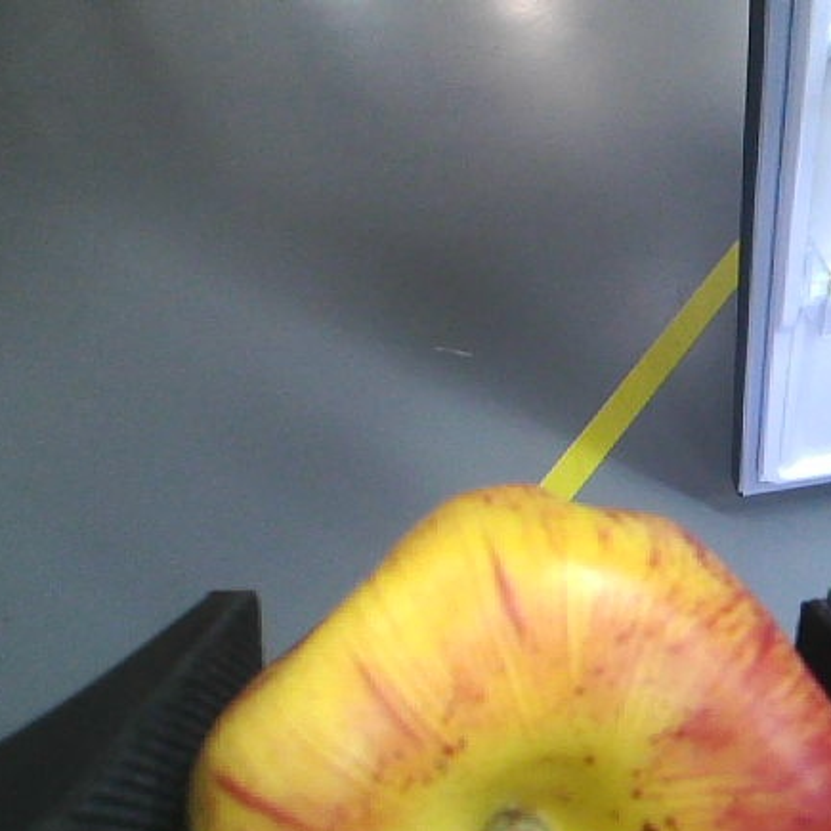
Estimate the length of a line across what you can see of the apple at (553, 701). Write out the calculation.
Actual size: about 5.8 cm
Edges: (235, 701), (828, 701)
Size in the image = 828 - 235 = 593 px
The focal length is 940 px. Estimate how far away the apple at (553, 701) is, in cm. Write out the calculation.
Depth = focal length * actual size / size in the image = 940 * 5.8 / 593 = 9.2 cm
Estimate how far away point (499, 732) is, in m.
0.089
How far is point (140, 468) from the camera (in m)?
1.479
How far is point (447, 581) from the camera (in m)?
0.091
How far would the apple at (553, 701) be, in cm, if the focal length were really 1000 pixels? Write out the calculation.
Depth = focal length * actual size / size in the image = 1000 * 5.8 / 593 = 9.8 cm
